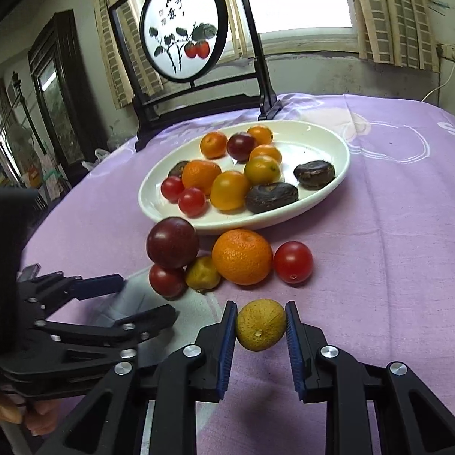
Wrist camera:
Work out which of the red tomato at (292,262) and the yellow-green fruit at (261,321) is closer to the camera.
I'd say the yellow-green fruit.

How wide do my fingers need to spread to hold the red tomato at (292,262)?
I'd say 2.8 centimeters.

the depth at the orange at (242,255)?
Approximately 15.5 centimeters.

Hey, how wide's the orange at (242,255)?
About 4.4 centimeters, judging by the image.

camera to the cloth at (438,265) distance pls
Its depth is about 14.5 centimeters.

